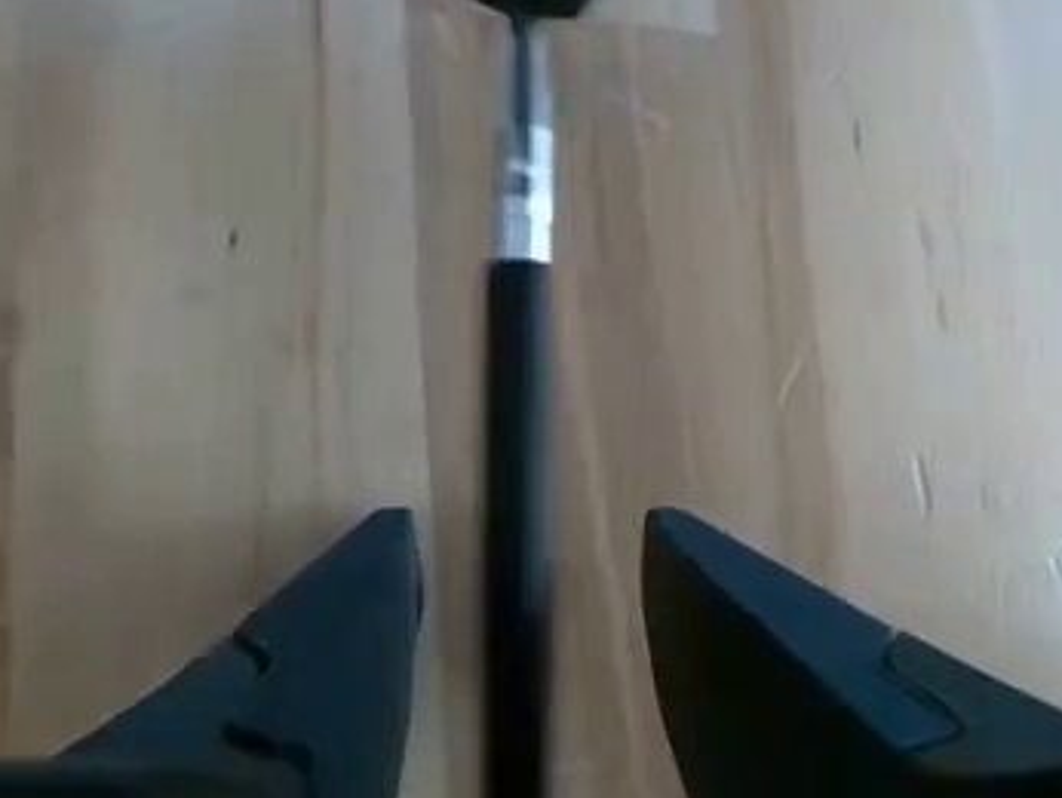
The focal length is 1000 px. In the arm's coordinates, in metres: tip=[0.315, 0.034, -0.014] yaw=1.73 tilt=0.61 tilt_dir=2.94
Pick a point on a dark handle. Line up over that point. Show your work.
Dark handle: at (514, 286)
Where the gripper would land: (540, 542)
Gap right in the picture ≈ -0.003 m
Gap up in the picture ≈ 0.029 m
Picture right, in the arm's axes = (cos(yaw), sin(yaw)) = (cos(1.73), sin(1.73)) = (-0.159, 0.987)
Picture up, in the arm's axes = (-sin(yaw), cos(yaw)) = (-0.987, -0.159)
Move = gap right × picture right + gap up × picture up = -0.003 × (-0.159, 0.987) + 0.029 × (-0.987, -0.159) = (-0.028, -0.008) m
New position = tip + move = (0.315, 0.034) + (-0.028, -0.008) = (0.287, 0.026) m
Length of the move = √((-0.028)² + (-0.008)²) = 0.029 m
Lined up to begin with (within 0.02 m)? 0.029 ≥ 0.02, so no
